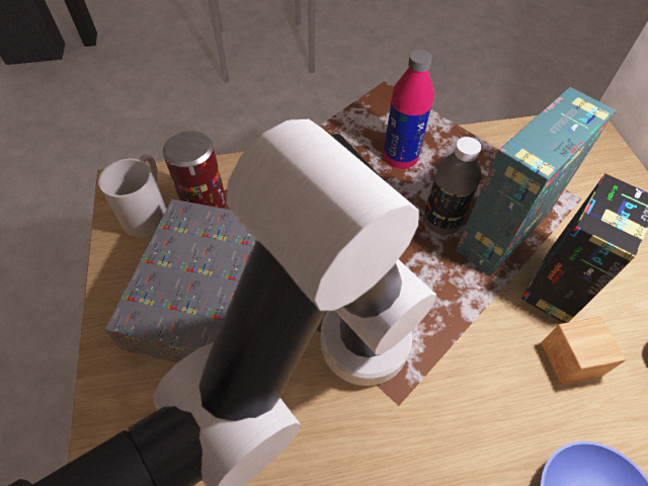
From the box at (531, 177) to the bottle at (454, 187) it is 12 centimeters.
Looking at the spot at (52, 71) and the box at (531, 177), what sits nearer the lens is the box at (531, 177).
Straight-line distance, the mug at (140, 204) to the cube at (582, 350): 58 centimeters.
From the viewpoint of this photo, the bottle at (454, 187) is 63 centimeters away.
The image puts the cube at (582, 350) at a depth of 55 centimeters.
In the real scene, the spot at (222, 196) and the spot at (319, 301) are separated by 46 centimeters, point to point.
